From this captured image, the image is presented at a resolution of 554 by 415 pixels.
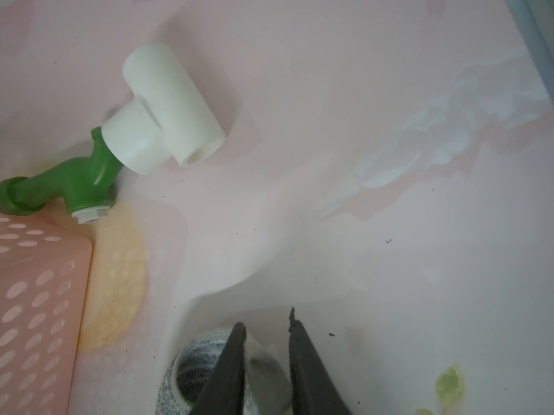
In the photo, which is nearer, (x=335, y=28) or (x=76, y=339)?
(x=335, y=28)

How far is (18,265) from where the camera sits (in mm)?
127

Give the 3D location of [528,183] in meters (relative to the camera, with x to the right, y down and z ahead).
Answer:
(0.155, -0.014, 0.152)

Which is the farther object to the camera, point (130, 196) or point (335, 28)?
point (130, 196)

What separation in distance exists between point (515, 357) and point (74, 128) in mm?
350

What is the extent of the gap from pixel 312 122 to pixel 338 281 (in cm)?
10.4

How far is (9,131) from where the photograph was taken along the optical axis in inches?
7.06

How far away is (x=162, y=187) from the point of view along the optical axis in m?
0.172

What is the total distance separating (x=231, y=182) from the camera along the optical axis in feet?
0.549

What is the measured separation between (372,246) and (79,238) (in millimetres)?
218

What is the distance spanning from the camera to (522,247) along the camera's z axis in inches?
6.13

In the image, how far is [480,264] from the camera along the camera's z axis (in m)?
0.159

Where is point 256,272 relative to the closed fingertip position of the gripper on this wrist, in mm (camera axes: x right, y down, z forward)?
(-12, -5, 77)

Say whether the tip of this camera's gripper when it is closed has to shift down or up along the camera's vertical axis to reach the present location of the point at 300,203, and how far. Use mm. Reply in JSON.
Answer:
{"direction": "up", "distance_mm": 52}

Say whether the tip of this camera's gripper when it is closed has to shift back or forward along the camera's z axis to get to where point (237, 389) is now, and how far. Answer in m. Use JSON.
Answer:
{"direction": "back", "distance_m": 0.023}

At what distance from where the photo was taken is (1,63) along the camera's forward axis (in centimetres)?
17.5

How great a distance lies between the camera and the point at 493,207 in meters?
0.155

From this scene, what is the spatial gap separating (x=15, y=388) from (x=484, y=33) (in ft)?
1.209

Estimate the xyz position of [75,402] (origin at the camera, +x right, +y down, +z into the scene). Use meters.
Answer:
(-0.179, 0.162, 0.199)

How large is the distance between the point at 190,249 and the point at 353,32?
7.07 inches

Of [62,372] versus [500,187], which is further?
[62,372]

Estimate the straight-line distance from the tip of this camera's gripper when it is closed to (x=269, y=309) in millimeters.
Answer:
81

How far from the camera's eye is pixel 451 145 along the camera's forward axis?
0.153 metres

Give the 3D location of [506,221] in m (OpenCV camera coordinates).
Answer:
(0.145, 0.008, 0.155)

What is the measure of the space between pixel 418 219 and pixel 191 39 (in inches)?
7.65
